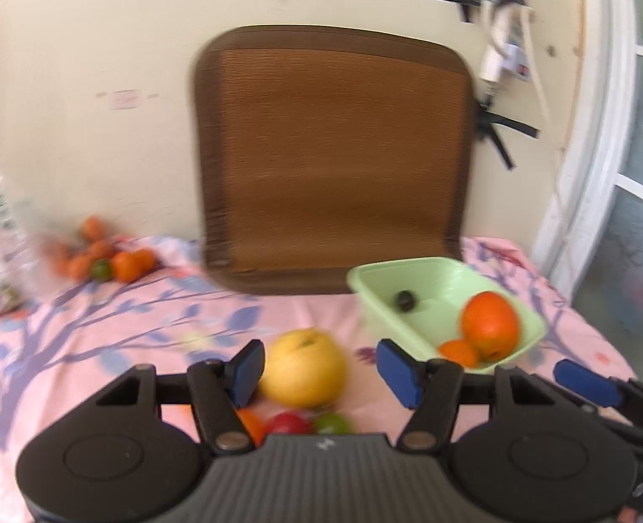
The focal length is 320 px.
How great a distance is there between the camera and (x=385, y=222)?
442 mm

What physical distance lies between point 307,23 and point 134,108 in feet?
0.783

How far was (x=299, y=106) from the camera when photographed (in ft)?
1.145

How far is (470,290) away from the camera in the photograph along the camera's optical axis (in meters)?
0.360

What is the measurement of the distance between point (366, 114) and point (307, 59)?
0.103 metres

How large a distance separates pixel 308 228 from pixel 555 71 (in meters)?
0.552

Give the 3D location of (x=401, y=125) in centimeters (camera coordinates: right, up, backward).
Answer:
(10.5, 17.9, -38.1)

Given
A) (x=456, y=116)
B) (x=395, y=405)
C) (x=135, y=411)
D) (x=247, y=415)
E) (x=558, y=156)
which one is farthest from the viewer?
(x=558, y=156)

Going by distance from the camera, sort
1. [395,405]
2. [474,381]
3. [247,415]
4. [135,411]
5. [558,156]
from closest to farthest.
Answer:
[135,411]
[474,381]
[247,415]
[395,405]
[558,156]

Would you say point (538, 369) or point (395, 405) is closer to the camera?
point (395, 405)

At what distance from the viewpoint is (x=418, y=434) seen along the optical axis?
0.060 m

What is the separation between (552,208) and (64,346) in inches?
31.71

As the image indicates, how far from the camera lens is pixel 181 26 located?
27.5 cm

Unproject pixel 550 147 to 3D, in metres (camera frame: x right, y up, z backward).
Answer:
(0.442, 0.226, -0.465)

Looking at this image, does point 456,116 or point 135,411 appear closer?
point 135,411

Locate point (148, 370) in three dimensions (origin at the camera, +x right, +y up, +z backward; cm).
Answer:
(-5.6, -3.5, -8.6)

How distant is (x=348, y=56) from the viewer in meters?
0.327

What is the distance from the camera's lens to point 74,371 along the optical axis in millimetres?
195

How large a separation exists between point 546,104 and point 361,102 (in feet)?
1.234

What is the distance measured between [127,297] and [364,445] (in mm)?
336

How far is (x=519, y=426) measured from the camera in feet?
0.181

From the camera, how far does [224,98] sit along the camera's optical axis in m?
0.328

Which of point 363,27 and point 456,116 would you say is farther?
point 456,116
